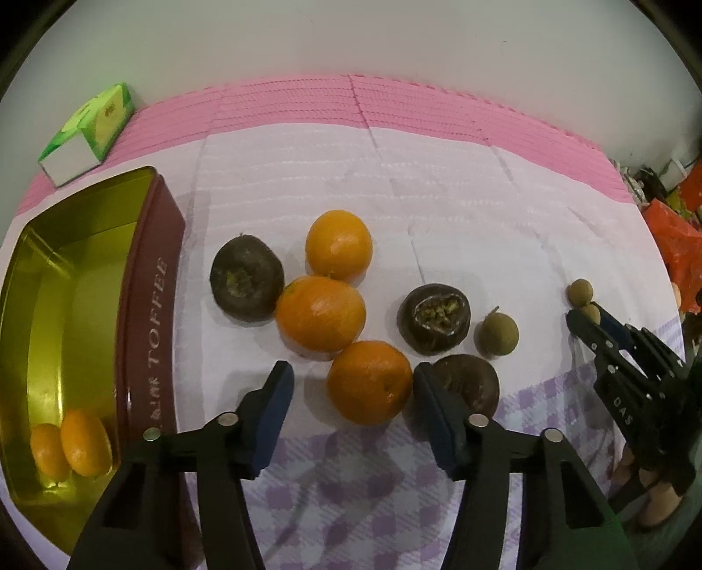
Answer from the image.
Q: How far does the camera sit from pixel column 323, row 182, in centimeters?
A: Roughly 18.2 centimeters from the viewpoint.
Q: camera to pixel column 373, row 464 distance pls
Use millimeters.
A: About 114 millimeters.
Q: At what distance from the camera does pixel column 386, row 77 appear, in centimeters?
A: About 27.4 centimeters from the camera.
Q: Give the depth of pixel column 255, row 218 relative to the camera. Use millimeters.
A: It's about 163 millimeters away.
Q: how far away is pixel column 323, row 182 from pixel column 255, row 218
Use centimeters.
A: Close to 5.7 centimeters.
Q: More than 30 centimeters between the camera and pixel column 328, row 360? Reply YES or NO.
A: NO
